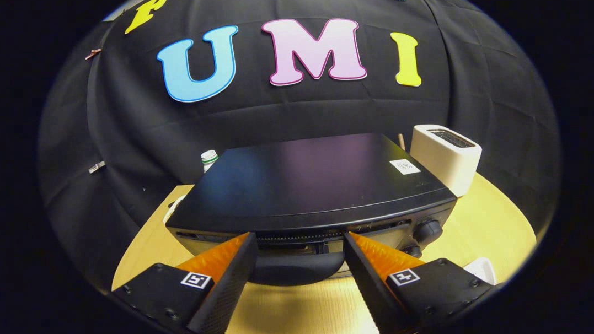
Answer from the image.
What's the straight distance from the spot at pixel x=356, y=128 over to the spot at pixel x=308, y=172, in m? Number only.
0.528

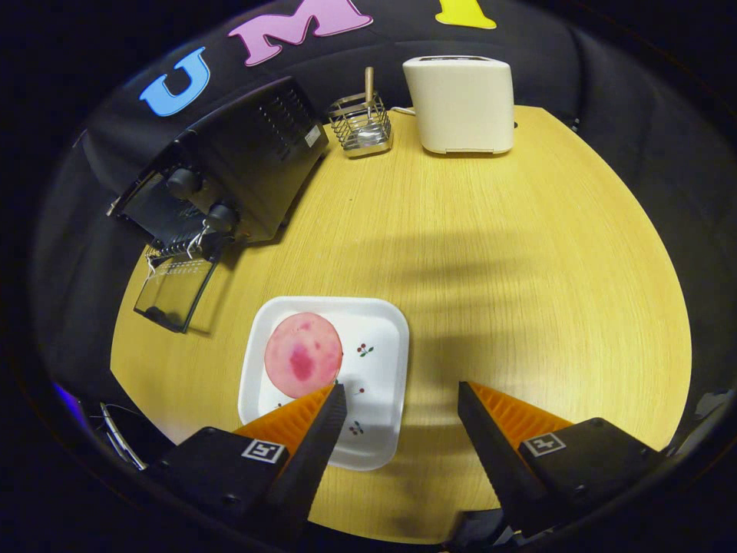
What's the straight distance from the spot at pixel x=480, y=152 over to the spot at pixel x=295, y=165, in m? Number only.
0.259

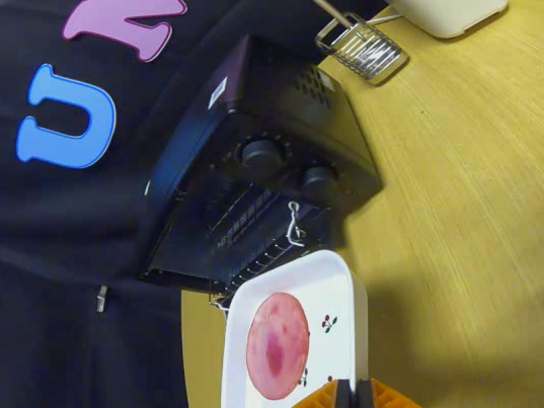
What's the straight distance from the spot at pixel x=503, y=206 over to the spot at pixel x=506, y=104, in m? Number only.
0.126

